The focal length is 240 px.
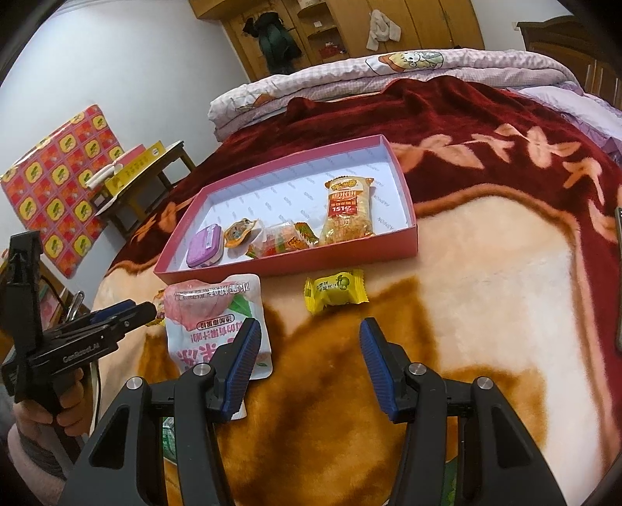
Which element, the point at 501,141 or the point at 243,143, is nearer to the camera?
the point at 501,141

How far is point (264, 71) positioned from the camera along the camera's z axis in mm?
2487

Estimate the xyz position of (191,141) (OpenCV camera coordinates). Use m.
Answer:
(-1.077, -1.083, 1.758)

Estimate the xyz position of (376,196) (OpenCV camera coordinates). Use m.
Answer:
(0.065, -0.066, 0.231)

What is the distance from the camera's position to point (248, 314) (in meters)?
0.15

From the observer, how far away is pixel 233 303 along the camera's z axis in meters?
0.15

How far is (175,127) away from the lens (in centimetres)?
155.8

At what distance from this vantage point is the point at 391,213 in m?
0.21

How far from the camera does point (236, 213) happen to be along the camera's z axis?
1.004 feet

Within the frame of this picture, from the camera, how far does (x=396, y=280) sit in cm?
16.8

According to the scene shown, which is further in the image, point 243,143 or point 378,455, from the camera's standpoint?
point 243,143

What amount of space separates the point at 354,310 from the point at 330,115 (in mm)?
582

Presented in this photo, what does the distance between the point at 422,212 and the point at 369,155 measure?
120 millimetres

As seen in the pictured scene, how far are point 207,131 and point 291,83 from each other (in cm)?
155.2

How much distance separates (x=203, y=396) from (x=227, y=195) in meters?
0.33

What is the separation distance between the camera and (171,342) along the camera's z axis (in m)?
0.13

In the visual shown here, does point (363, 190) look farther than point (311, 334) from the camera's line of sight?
Yes
